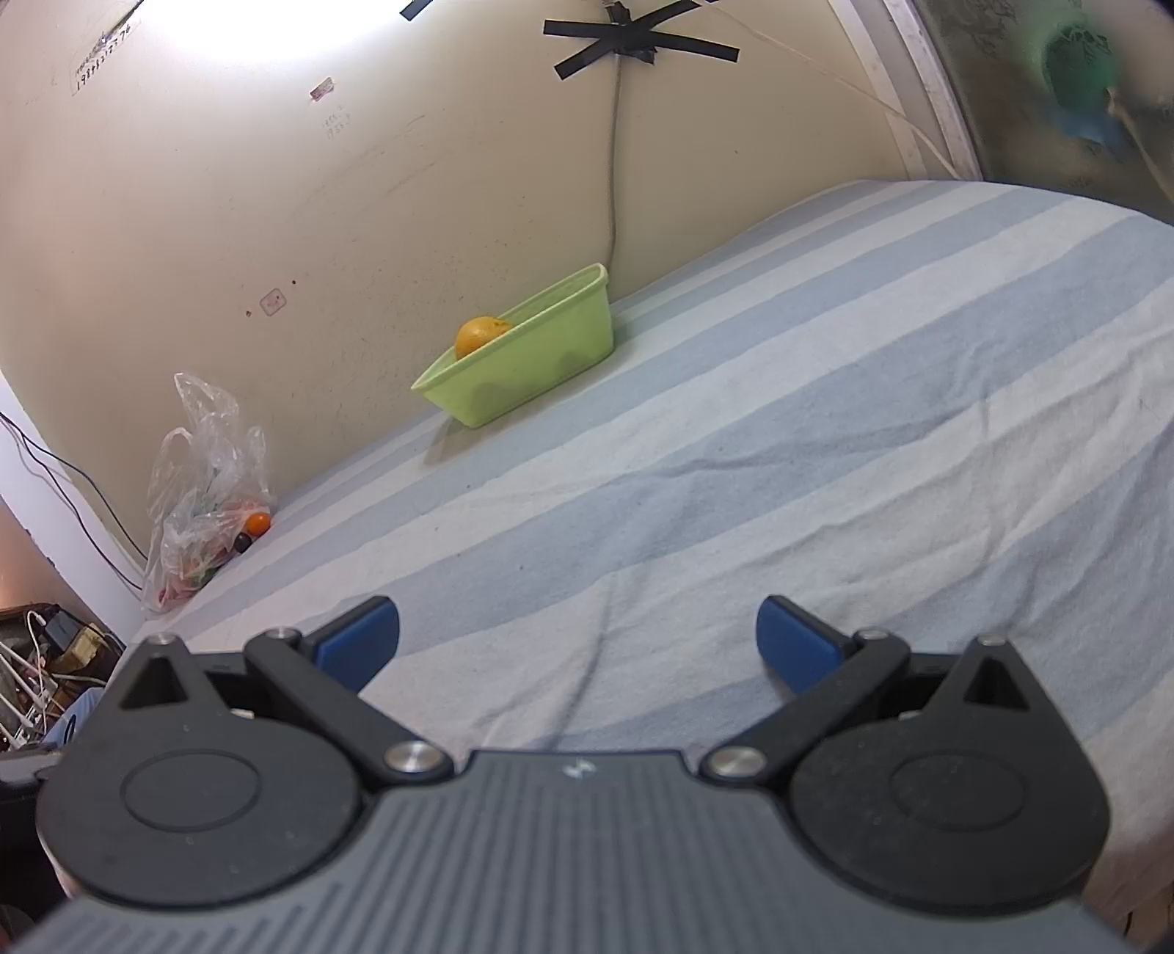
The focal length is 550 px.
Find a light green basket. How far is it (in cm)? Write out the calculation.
Pixel: (560, 332)
Edges: (433, 403), (608, 305)
Size in pixels = √((608 − 433)² + (403 − 305)²) = 201 px
Real size ≈ 15.1 cm
Depth = focal length × real size / size in pixels = 550 × 15.1 / 201 = 41.3 cm
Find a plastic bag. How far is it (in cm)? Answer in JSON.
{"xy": [210, 481], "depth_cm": 58.0}
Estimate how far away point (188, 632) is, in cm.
43.8
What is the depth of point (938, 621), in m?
0.117
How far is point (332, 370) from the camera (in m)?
0.612
